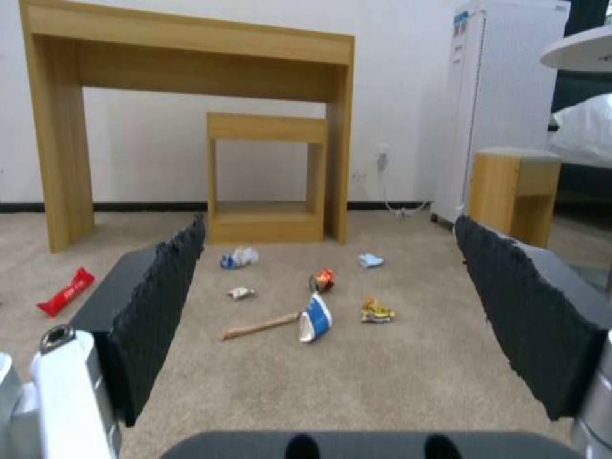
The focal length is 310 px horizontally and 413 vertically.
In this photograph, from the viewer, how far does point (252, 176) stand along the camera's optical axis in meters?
2.064

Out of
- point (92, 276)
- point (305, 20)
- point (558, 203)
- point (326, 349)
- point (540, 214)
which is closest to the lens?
point (326, 349)

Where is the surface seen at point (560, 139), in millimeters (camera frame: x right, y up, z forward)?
(1958, 519, 2340)

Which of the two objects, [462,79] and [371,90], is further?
[371,90]

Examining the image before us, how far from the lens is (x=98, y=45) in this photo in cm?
148.9

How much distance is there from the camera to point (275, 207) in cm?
177.7

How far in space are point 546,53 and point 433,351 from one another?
3.384 ft

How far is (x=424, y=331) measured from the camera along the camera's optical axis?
0.954 m

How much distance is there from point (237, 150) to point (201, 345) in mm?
1353

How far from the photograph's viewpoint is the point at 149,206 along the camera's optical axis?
6.395 ft

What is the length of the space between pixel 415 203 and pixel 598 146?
1227 mm

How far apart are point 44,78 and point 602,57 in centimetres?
221.9

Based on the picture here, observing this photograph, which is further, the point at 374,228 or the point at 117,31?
the point at 374,228

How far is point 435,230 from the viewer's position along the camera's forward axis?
6.354 ft

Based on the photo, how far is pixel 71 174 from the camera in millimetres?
1435

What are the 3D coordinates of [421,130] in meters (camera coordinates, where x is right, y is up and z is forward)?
(0.865, 0.560, 2.300)

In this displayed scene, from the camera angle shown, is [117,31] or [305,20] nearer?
[117,31]

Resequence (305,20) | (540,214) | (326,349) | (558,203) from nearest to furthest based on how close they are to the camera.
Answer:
1. (326,349)
2. (540,214)
3. (305,20)
4. (558,203)

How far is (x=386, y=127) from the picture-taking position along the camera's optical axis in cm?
224.1

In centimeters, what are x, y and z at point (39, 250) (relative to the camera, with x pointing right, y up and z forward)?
(-117.0, -7.1, 132.4)

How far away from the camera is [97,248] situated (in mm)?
1387

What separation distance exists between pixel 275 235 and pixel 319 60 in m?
0.672

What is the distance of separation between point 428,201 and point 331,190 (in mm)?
1080
